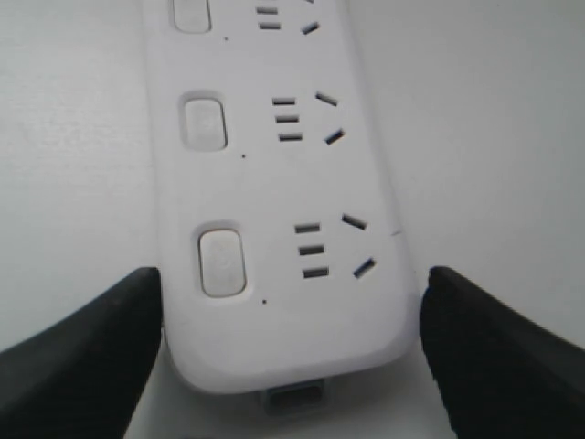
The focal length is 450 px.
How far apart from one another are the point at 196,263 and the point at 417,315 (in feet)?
0.204

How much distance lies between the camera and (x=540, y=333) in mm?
85

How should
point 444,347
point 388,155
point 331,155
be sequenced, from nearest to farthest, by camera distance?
1. point 444,347
2. point 331,155
3. point 388,155

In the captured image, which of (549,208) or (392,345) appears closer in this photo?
(392,345)

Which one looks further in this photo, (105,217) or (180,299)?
(105,217)

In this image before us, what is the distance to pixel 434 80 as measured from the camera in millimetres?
195

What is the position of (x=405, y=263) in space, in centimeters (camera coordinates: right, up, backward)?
(3.3, -1.9, -12.9)

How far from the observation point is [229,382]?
0.109 metres

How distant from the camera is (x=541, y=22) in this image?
22.3 cm

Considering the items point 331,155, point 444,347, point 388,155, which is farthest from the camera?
point 388,155

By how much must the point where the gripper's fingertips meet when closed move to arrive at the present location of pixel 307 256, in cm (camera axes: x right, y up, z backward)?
(0.3, 1.6, -0.4)

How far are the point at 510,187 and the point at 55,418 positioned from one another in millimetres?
173

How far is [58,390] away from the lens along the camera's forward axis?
0.068 metres

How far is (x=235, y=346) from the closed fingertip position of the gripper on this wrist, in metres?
0.018

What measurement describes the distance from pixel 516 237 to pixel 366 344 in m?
0.090

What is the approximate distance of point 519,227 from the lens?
6.95 inches

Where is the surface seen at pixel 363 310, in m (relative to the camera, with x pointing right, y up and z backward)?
(0.020, -0.030, -0.122)

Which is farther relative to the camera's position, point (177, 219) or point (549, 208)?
point (549, 208)

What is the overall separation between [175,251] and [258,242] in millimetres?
22

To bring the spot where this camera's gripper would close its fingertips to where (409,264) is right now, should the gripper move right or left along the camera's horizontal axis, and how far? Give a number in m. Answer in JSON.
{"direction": "right", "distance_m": 0.033}

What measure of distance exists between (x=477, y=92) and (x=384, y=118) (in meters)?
0.048

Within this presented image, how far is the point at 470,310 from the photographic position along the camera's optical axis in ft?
0.308

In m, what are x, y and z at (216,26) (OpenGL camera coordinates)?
(-0.024, 0.055, -0.145)

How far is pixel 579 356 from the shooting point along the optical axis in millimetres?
76

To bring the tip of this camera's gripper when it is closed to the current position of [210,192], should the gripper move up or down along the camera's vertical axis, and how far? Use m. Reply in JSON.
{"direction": "up", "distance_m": 0.034}

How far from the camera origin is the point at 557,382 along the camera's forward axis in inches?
2.60

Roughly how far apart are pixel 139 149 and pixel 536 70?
17.9cm
